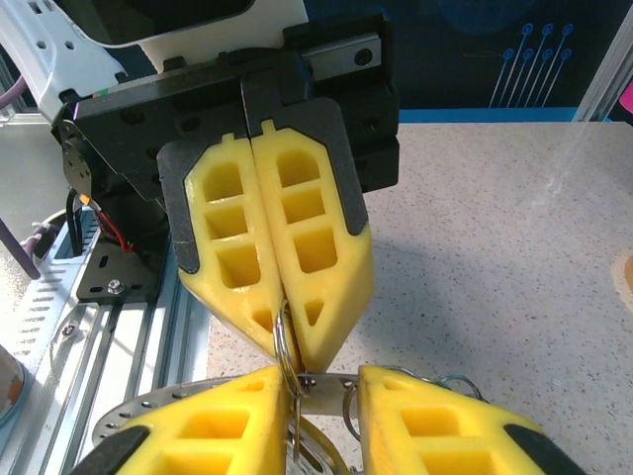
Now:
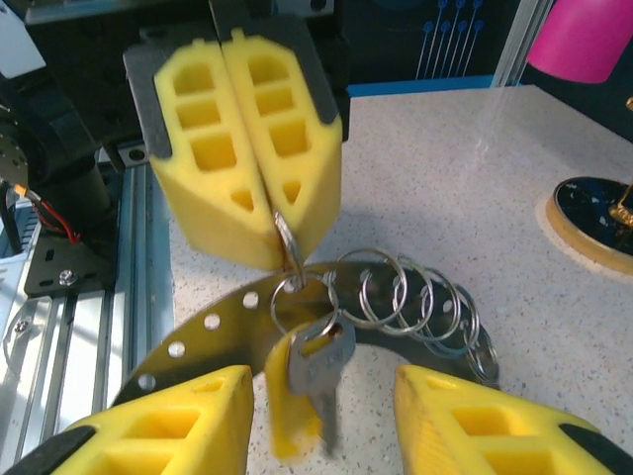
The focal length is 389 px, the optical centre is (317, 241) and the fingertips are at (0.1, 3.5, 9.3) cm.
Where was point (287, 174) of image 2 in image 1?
[310, 292]
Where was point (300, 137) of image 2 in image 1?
[327, 244]
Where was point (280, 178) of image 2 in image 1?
[302, 296]
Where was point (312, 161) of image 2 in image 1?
[336, 277]
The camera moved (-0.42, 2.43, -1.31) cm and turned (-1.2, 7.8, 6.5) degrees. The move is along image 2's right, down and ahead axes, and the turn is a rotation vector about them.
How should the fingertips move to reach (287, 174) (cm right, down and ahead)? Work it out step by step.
Same point in image 1: (310, 292)
Lens distortion: small
Without the rotation = (310, 292) rotated by (1.2, -7.8, -6.5) degrees = (262, 288)
Disparity in y = 288 - 174 = 114 px
Pixels from centre = 288 - 241 = 47 px
Depth = (focal length × move down - pixels from centre × move ahead) / disparity = (389 × 2.43 - 47 × (-1.31)) / 114 = (945.27 - (-61.57)) / 114 = 1006.84 / 114 = 8.8 cm
Right of the camera = (x - centre x) × depth / focal length = (287 - 317) × 8.8 / 389 = -0.7 cm
Down from the camera = (y - centre y) × depth / focal length = (174 - 241) × 8.8 / 389 = -1.5 cm
From the fingertips = (right, down, depth) - fingertips = (-0.7, -1.5, 8.8) - (0.1, 3.5, 9.3) = (-0.8, -5.0, -0.5) cm
If I closed now, would that point be between the fingertips? no
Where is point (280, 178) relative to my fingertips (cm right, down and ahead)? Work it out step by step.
Same point in image 1: (302, 296)
Lens distortion: small
Without the rotation = (302, 296) rotated by (1.2, -7.8, -6.5) degrees = (255, 293)
Disparity in y = 293 - 178 = 115 px
Pixels from centre = 293 - 241 = 52 px
Depth = (focal length × move down - pixels from centre × move ahead) / disparity = (389 × 2.43 - 52 × (-1.31)) / 115 = (945.27 - (-68.12)) / 115 = 1013.39 / 115 = 8.8 cm
Right of the camera = (x - centre x) × depth / focal length = (280 - 317) × 8.8 / 389 = -0.8 cm
Down from the camera = (y - centre y) × depth / focal length = (178 - 241) × 8.8 / 389 = -1.4 cm
From the fingertips = (right, down, depth) - fingertips = (-0.8, -1.4, 8.8) - (0.1, 3.5, 9.3) = (-0.9, -4.9, -0.5) cm
If I closed now, would that point be between the fingertips? no
